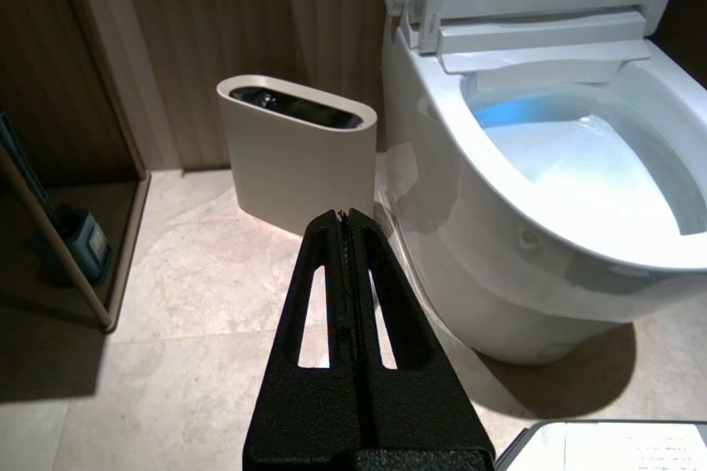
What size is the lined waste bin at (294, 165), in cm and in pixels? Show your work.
Actual span ≈ 31.6 cm
Edge pixels: (292, 231), (297, 84)
Apparent span = √((297 − 292)² + (231 − 84)²) = 147 px
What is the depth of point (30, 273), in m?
1.05
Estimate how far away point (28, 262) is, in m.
1.07
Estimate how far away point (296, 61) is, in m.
1.03
